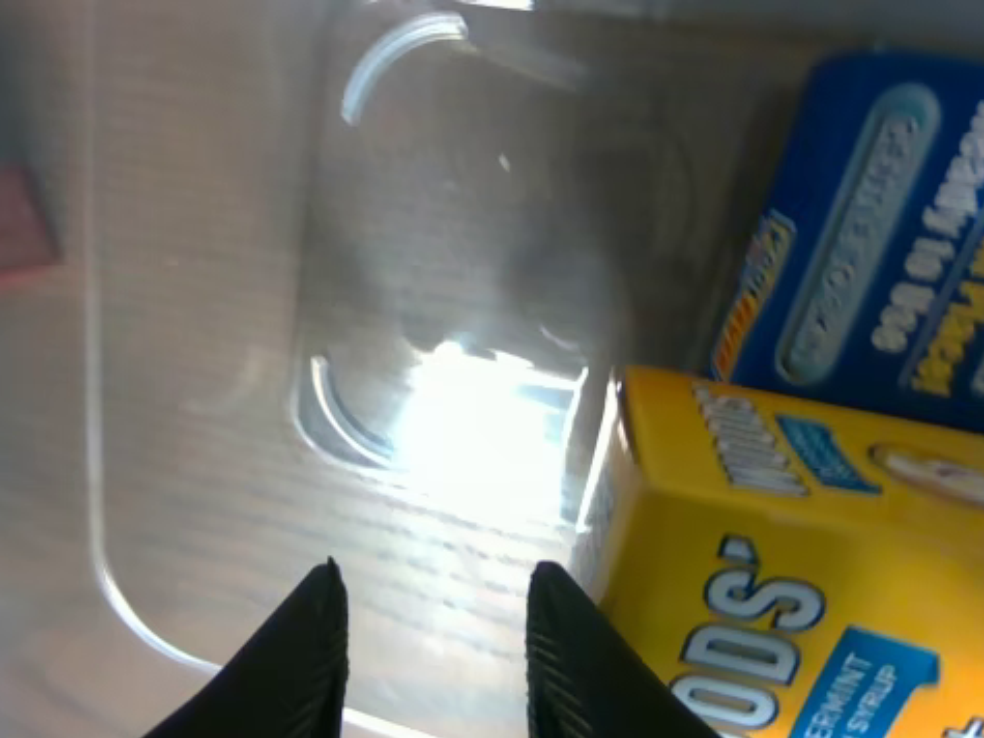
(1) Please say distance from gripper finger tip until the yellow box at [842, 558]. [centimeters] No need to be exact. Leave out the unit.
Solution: 5
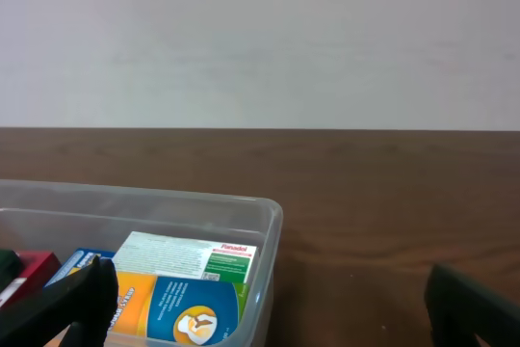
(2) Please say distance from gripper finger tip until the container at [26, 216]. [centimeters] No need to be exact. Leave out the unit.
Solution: 34
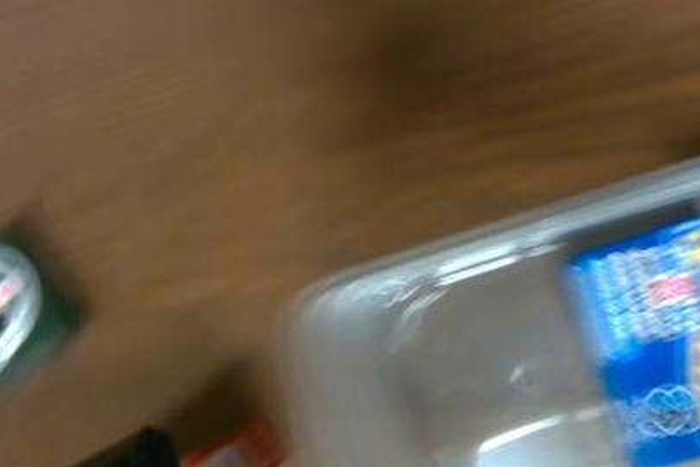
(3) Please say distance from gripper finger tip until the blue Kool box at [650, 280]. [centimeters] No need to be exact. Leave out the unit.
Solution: 18
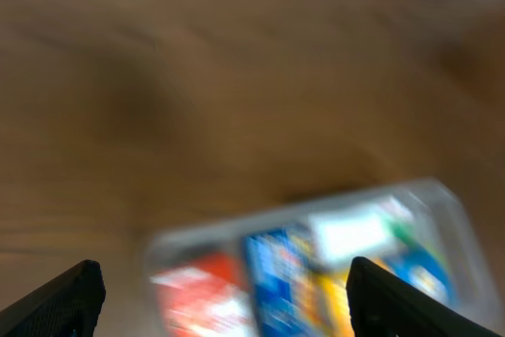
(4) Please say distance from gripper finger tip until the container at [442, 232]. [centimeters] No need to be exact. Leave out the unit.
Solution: 36
